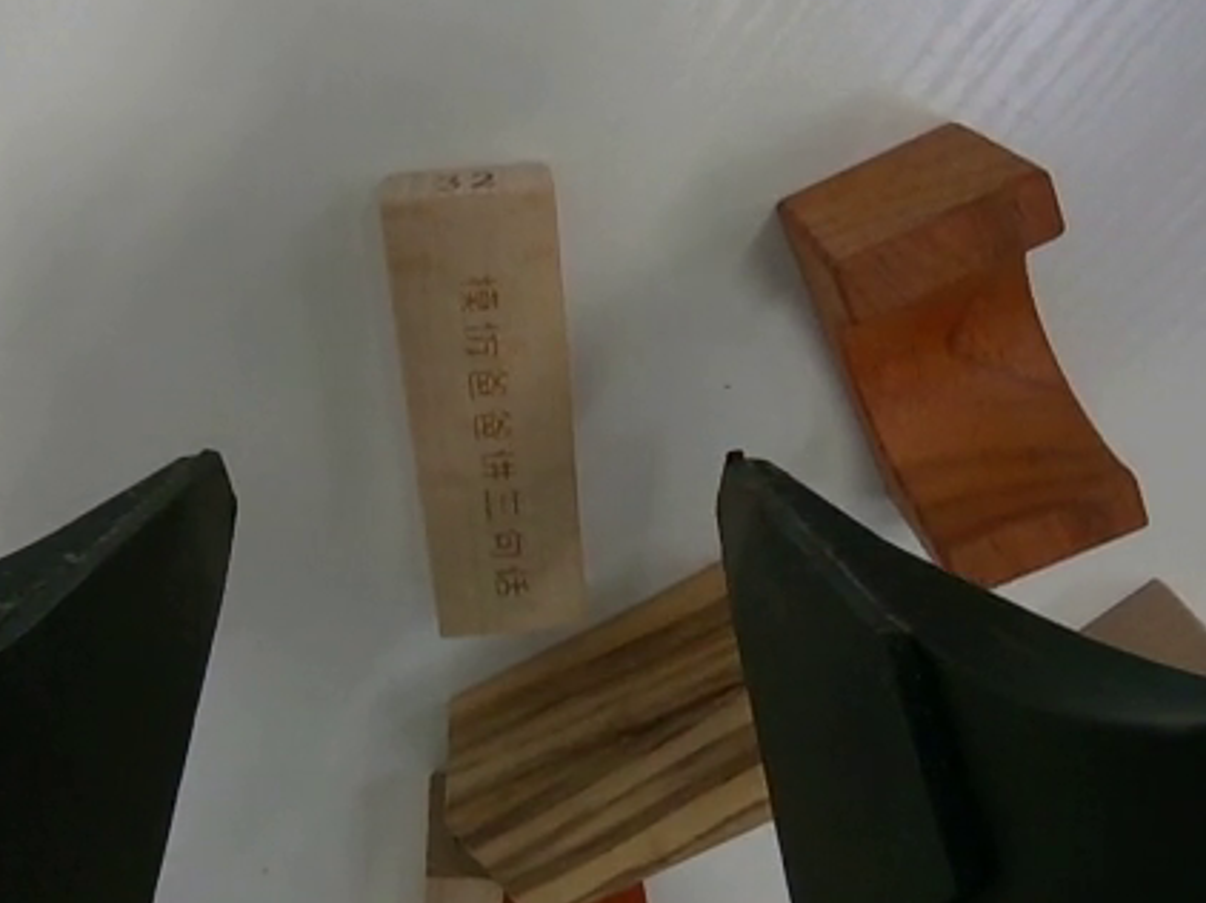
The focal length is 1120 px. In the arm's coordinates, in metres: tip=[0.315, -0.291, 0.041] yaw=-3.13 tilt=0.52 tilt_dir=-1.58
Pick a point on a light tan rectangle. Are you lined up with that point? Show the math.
Light tan rectangle: at (484, 395)
Where the gripper would land: (472, 419)
Offset right in the image ≈ 0.001 m
Offset up in the image ≈ 0.004 m
Image right, in the arm's axes = (cos(yaw), sin(yaw)) = (cos(-3.13), sin(-3.13)) = (-1.000, -0.012)
Image up, in the arm's axes = (-sin(yaw), cos(yaw)) = (0.012, -1.000)
Move = offset right * image right + offset up * image up = 0.001 * (-1.000, -0.012) + 0.004 * (0.012, -1.000) = (-0.001, -0.004) m
New position = tip + move = (0.315, -0.291) + (-0.001, -0.004) = (0.314, -0.295) m
Length of the move = sqrt((-0.001)^2 + (-0.004)^2) = 0.004 m
Lined up (within 0.02 m)? 0.004 < 0.02, so yes
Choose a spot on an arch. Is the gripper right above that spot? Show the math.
Arch: at (953, 344)
Where the gripper would land: (472, 419)
Offset right in the image ≈ 0.072 m
Offset up in the image ≈ 0.010 m
Image right, in the arm's axes = (cos(yaw), sin(yaw)) = (cos(-3.13), sin(-3.13)) = (-1.000, -0.012)
Image up, in the arm's axes = (-sin(yaw), cos(yaw)) = (0.012, -1.000)
Move = offset right * image right + offset up * image up = 0.072 * (-1.000, -0.012) + 0.010 * (0.012, -1.000) = (-0.072, -0.011) m
New position = tip + move = (0.315, -0.291) + (-0.072, -0.011) = (0.243, -0.302) m
Length of the move = sqrt((-0.072)^2 + (-0.011)^2) = 0.073 m
Lined up (within 0.02 m)? 0.073 >= 0.02, so no
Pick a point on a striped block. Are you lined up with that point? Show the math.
Striped block: at (610, 744)
Where the gripper would land: (472, 419)
Offset right in the image ≈ 0.020 m
Offset up in the image ≈ -0.052 m
Image right, in the arm's axes = (cos(yaw), sin(yaw)) = (cos(-3.13), sin(-3.13)) = (-1.000, -0.012)
Image up, in the arm's axes = (-sin(yaw), cos(yaw)) = (0.012, -1.000)
Move = offset right * image right + offset up * image up = 0.020 * (-1.000, -0.012) + (-0.052) * (0.012, -1.000) = (-0.021, 0.052) m
New position = tip + move = (0.315, -0.291) + (-0.021, 0.052) = (0.294, -0.239) m
Length of the move = sqrt((-0.021)^2 + 0.052^2) = 0.056 m
Lined up (within 0.02 m)? 0.056 >= 0.02, so no
